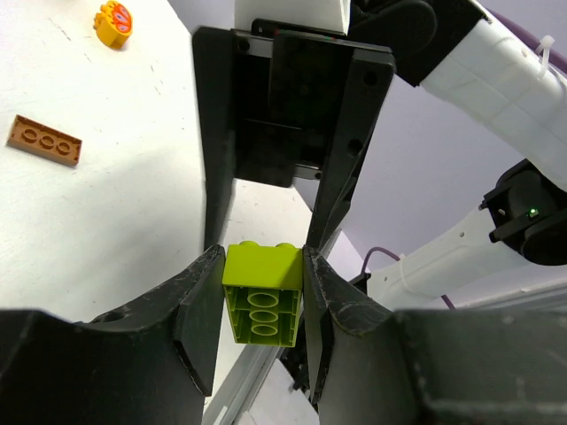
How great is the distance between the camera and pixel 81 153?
0.398 meters

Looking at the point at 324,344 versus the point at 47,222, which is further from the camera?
the point at 47,222

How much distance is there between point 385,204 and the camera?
2.446 ft

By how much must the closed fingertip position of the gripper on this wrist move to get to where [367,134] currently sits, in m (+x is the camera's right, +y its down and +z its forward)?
(0.051, -0.058, 0.025)

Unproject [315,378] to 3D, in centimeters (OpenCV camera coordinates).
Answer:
(1.0, 4.1, 8.8)

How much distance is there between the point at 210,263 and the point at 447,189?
2.204ft

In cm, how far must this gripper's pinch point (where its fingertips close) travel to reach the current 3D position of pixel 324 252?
58.5

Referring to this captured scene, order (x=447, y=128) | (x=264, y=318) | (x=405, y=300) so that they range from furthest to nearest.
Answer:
1. (x=447, y=128)
2. (x=405, y=300)
3. (x=264, y=318)

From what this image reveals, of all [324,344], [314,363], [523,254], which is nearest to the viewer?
[324,344]

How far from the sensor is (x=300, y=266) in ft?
0.453

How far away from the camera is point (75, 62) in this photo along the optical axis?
44.3cm

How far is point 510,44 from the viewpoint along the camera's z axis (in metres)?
0.228

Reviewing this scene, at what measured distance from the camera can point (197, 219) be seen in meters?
0.493

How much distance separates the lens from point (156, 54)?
1.871 feet

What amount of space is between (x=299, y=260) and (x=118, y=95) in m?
0.445

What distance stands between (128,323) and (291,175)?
6.99 inches

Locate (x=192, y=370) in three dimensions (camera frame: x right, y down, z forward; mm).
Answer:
(-21, 39, 86)

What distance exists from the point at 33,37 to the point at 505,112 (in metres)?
0.506

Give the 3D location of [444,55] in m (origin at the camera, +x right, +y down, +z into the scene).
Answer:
(0.111, -0.106, 0.228)

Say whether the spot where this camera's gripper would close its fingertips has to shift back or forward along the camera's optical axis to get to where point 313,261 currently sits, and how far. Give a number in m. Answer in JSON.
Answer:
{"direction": "back", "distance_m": 0.028}

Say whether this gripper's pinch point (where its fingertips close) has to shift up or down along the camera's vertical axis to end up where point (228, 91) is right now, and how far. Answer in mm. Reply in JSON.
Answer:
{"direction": "up", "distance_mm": 79}

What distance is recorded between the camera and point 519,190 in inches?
13.61

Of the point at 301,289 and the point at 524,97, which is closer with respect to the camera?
the point at 301,289

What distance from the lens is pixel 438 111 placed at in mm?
625

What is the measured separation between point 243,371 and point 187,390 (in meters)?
0.400

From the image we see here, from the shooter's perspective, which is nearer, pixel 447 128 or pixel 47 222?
pixel 47 222

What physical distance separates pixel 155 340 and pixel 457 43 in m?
0.251
